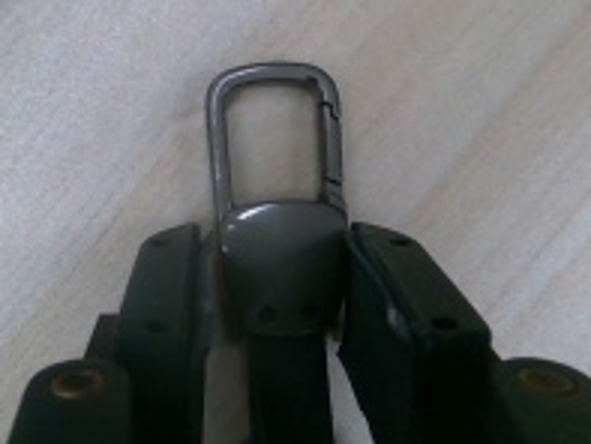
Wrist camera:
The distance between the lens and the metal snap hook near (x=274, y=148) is 4.3 inches.
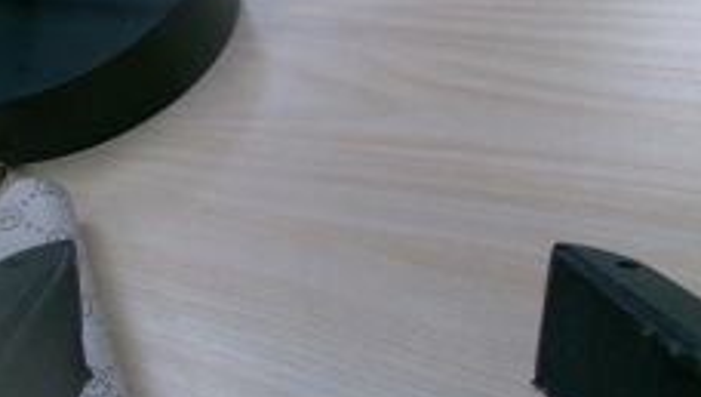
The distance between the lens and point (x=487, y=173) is 8.1 inches.
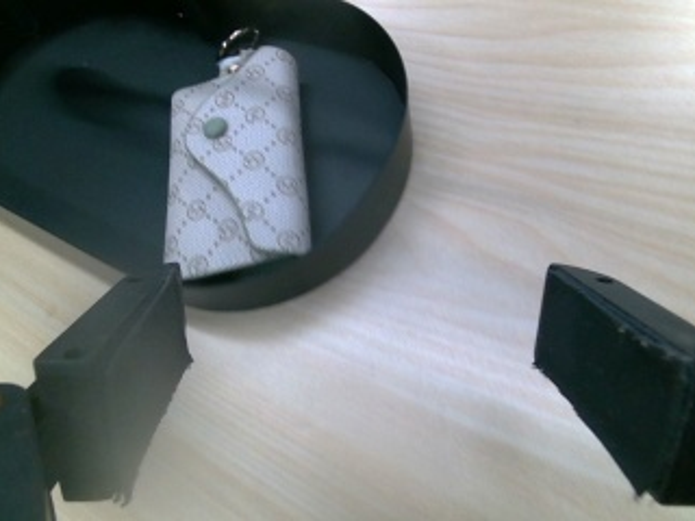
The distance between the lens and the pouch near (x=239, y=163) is 7.3 inches.
